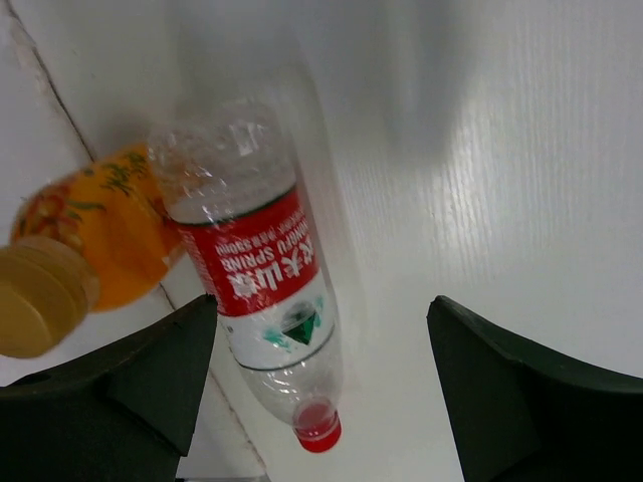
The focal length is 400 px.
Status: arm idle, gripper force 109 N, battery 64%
(1) Would the red-labelled bottle located at (256, 276) remain out ahead of the end effector after it moves 0.01 meters forward?
Solution: yes
(2) If you want to line up with the red-labelled bottle located at (256, 276), is it a left or a right move?
Solution: left
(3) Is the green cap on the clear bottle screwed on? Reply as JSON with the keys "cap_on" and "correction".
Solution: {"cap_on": true, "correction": "The cap on the clear bottle is red, not green."}
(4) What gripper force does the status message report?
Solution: 109 N
(5) My fingers vs the orange bottle located at (95, 241): how far apart, left to right, in m? A rough figure will do.
Solution: left: 0.09 meters
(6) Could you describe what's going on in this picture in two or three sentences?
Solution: Two bottles lie next to each other on a pale surface, one clear with a red and white label and the other orange with a yellowish cap. Two dark gripper fingers reach in from the bottom of the view. The rest of the surface is mostly empty, with soft shadows and a bit of glare.
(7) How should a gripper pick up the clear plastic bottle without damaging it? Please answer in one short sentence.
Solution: Grip it gently around the middle so the thin plastic doesn't get crushed.
